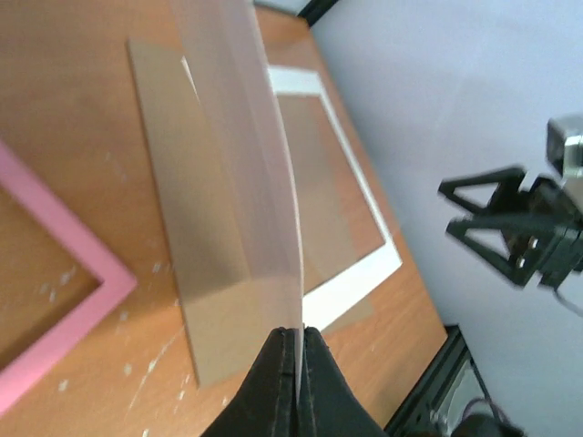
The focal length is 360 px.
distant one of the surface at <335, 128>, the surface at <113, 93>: The surface at <335, 128>.
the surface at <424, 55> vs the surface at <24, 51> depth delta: 31.9 cm.
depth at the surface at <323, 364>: 7.0 cm.
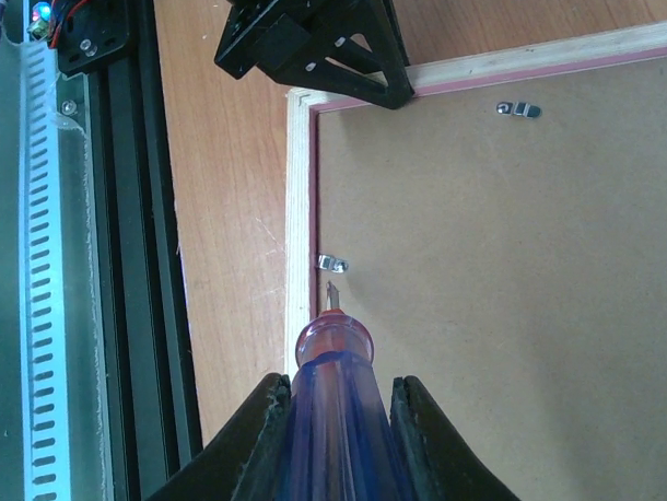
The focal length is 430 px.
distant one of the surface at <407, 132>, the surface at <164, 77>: The surface at <164, 77>.
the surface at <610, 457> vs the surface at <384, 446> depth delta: 13.5 cm.
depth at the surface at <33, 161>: 34.2 cm.
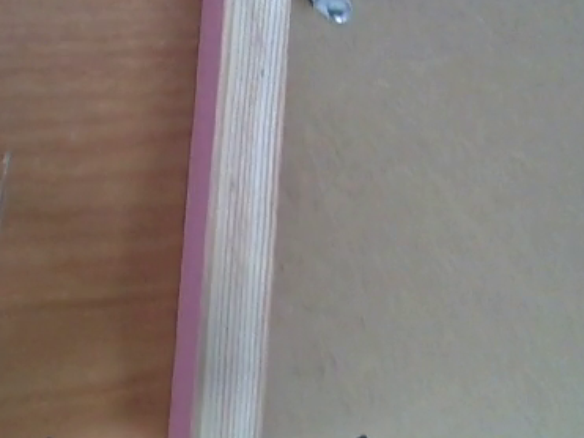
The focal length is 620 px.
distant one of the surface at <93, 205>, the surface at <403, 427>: The surface at <403, 427>.
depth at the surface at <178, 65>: 14.5 cm.
